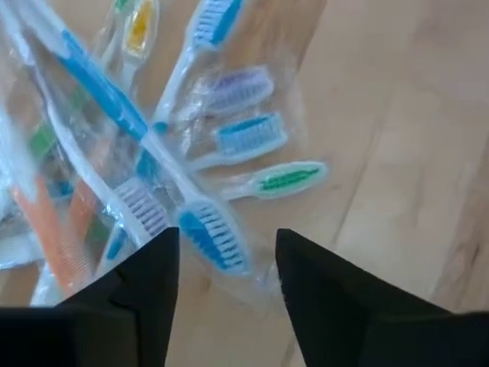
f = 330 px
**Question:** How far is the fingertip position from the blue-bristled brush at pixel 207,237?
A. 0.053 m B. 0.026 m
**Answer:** B

